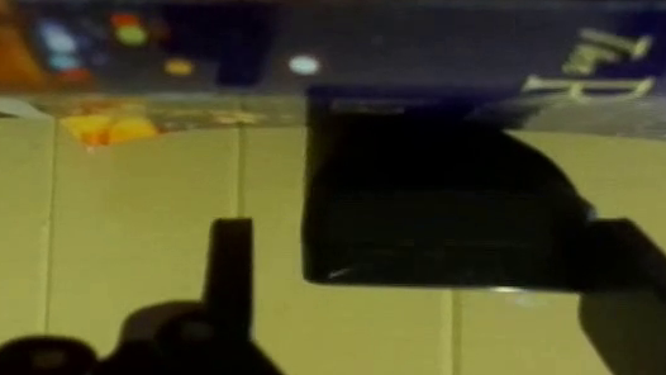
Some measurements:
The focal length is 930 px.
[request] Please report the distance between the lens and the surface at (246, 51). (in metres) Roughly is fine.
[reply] 0.11 metres
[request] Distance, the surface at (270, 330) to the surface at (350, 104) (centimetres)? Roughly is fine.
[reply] 21 centimetres
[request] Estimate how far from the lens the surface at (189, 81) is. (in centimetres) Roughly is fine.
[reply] 12 centimetres
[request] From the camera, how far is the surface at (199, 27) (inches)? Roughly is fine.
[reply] 4 inches
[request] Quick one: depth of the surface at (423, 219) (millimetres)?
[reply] 166 millimetres
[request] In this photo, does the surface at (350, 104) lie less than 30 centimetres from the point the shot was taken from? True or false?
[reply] true
